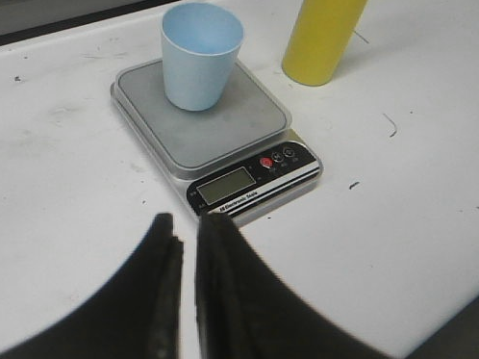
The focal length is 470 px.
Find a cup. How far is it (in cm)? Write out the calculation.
Pixel: (201, 34)
Endpoints: (202, 3), (202, 110)
Span in pixels = 110 - 3 = 107 px
Real span ≈ 9.9 cm
Distance from the camera = focal length * real span / span in pixels = 470 * 9.9 / 107 = 43.5 cm
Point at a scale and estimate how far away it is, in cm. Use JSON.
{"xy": [234, 159], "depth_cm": 44.6}
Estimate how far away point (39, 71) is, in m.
0.528
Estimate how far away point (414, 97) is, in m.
0.578
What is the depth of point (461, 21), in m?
0.702
